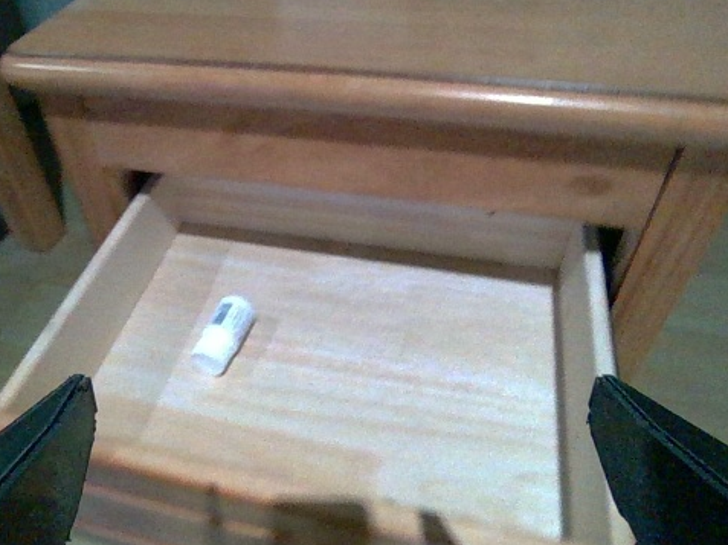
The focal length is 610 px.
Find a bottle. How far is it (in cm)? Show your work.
Location: (223, 335)
Endpoints: (202, 370), (245, 300)
Apparent span = √((245 - 202)² + (370 - 300)²) = 82 px
Real span ≈ 6.2 cm
Depth = focal length · real span / apparent span = 610 · 6.2 / 82 = 46.1 cm
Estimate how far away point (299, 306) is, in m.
0.486
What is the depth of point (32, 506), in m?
0.081
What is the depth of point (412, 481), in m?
0.377
